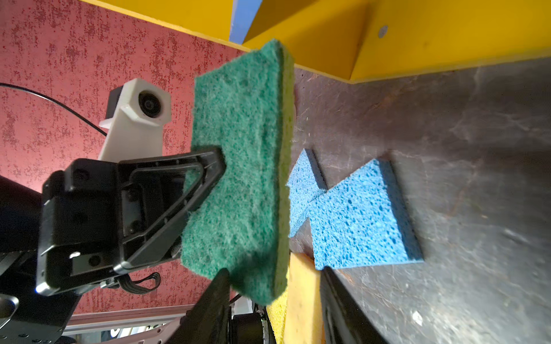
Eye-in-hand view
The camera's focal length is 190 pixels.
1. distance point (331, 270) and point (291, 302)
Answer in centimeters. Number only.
21.7
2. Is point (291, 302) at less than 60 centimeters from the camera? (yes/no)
yes
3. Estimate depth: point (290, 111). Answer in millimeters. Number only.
94
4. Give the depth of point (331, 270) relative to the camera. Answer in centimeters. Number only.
8.7
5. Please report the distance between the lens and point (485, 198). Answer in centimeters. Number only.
10.8
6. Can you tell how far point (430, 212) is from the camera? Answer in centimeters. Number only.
13.3
